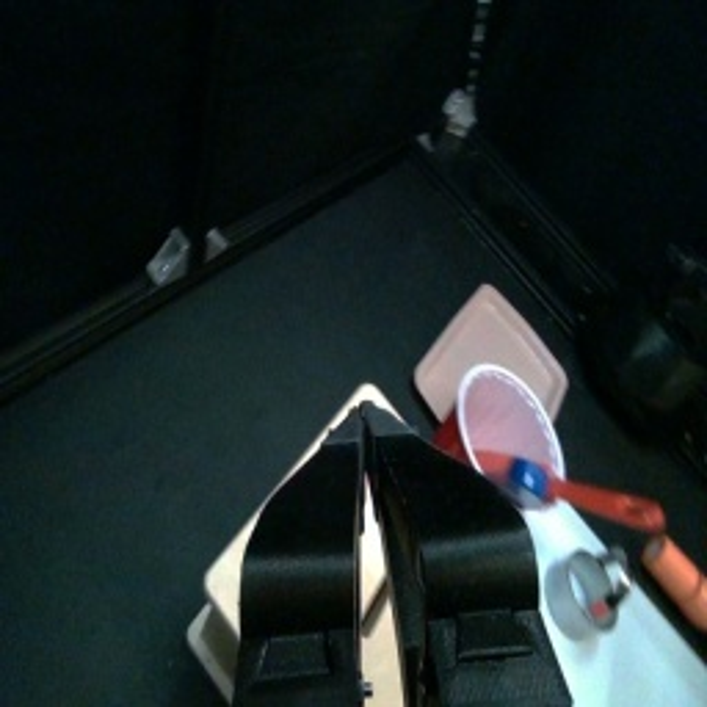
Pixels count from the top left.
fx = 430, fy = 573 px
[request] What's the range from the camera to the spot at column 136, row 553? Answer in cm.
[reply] 29.1 cm
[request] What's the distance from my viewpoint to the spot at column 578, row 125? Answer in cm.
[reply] 64.3 cm
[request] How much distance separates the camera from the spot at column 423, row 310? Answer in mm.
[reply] 514 mm
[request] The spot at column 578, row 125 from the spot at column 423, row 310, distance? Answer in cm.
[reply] 36.0 cm
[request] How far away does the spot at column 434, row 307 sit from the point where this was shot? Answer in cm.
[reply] 52.4 cm
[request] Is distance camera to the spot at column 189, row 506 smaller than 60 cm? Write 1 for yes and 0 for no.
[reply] 1
